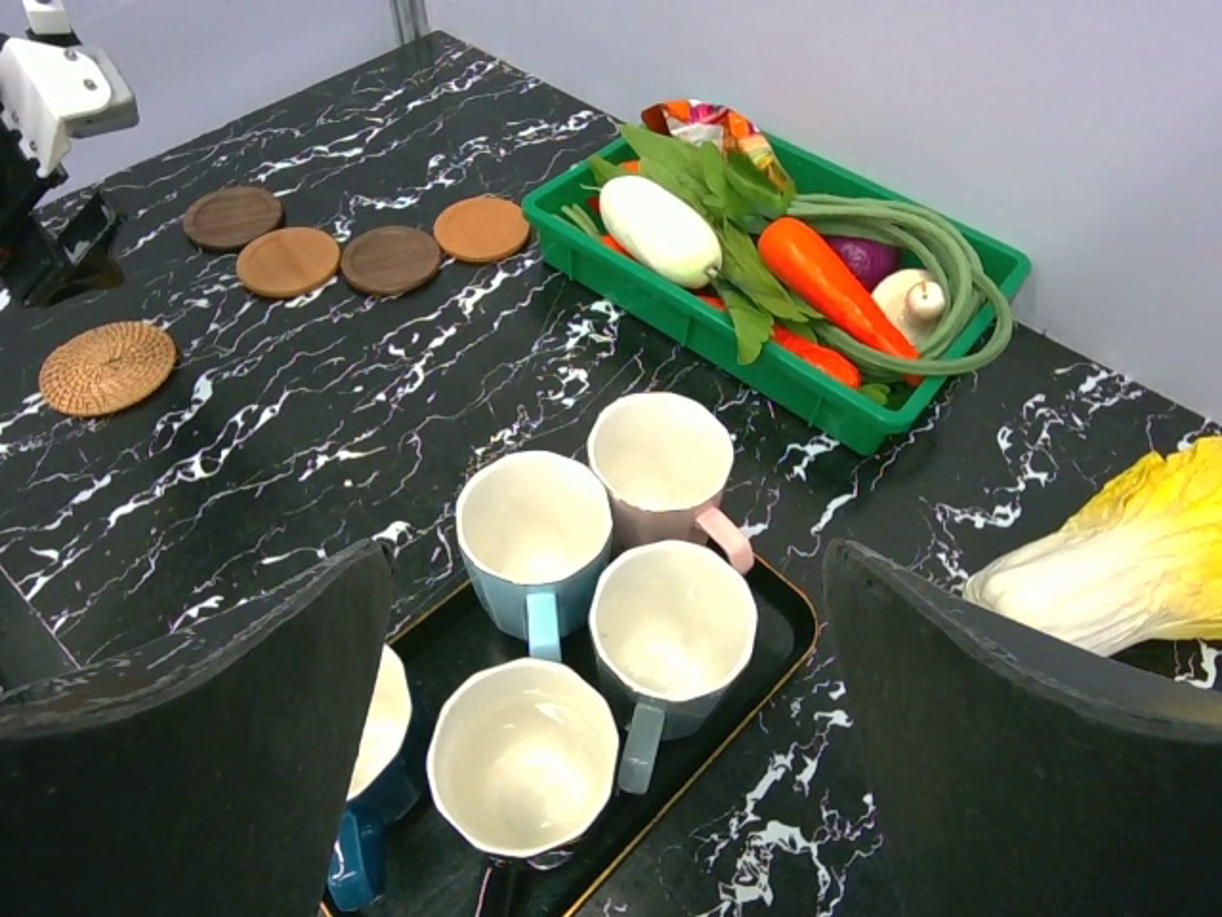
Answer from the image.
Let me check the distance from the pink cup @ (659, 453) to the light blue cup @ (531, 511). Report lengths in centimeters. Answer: roughly 8.5 centimeters
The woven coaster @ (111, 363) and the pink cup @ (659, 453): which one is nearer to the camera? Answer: the pink cup
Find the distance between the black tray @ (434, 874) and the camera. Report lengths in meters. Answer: roughly 0.396 meters
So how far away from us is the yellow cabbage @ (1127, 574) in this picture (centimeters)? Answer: roughly 43.5 centimeters
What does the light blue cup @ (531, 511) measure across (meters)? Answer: roughly 0.078 meters
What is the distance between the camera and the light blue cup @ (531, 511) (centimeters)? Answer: roughly 42.2 centimeters
